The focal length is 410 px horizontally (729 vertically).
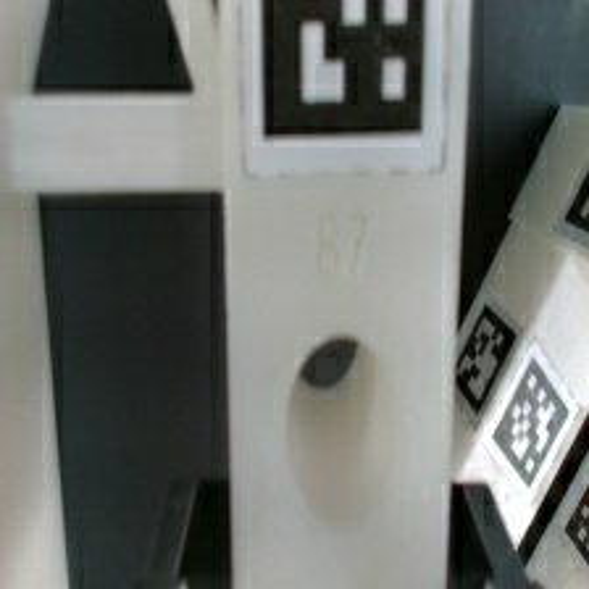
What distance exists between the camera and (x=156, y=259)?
0.152m

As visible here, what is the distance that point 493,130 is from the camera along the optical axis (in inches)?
6.14

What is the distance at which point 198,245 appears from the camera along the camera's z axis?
153 millimetres

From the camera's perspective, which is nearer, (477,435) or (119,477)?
(477,435)

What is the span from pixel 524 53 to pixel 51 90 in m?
0.167

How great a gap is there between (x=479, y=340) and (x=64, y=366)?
15.3 centimetres

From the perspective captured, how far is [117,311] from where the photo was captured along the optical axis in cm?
15.4

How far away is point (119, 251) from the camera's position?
0.151 metres

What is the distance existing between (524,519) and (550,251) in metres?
0.053

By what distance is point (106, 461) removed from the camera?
161 millimetres

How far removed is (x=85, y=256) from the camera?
0.150 meters

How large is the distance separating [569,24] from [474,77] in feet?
0.122

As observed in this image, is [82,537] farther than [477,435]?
Yes

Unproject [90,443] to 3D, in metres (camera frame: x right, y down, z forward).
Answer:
(-0.080, 0.033, 0.160)

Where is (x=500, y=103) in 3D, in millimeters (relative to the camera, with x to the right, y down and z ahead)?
(75, -39, 155)

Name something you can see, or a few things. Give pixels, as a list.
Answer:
- tag [351, 67]

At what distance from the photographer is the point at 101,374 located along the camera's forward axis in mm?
156
